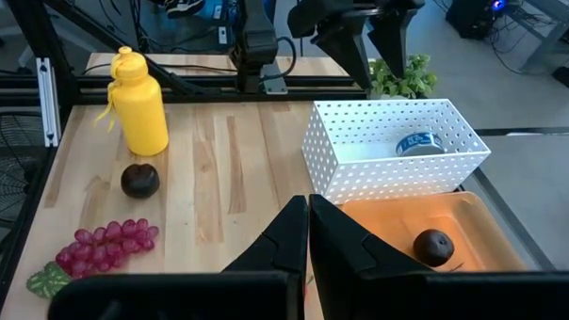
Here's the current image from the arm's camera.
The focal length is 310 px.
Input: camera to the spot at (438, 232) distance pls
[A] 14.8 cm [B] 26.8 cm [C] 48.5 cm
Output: [C]
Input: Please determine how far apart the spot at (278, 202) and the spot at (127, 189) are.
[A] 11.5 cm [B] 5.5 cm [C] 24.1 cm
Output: [C]
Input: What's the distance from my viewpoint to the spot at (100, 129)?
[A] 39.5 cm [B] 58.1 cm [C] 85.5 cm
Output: [B]
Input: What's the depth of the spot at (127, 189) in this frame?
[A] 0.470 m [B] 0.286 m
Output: [A]
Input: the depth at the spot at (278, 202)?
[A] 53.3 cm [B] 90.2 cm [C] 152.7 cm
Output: [A]
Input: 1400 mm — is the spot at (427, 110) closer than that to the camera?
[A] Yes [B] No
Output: [A]
